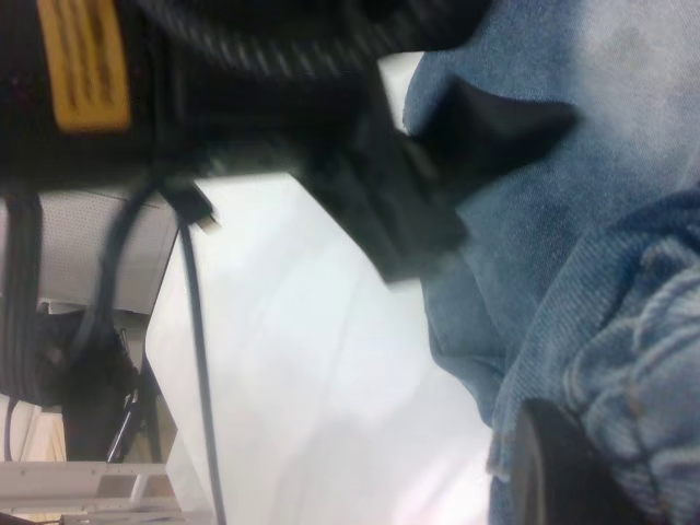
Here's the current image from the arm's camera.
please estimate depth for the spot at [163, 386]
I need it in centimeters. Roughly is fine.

79 centimeters

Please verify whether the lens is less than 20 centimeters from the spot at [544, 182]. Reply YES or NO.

NO

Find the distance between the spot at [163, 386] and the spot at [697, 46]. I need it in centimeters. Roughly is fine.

66 centimeters

